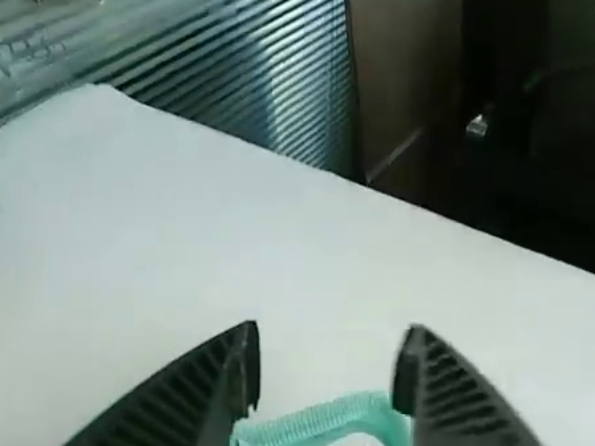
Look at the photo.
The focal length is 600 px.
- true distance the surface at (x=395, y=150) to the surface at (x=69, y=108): 821 mm
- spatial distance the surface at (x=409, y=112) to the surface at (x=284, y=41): 411 mm
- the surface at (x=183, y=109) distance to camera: 952 mm
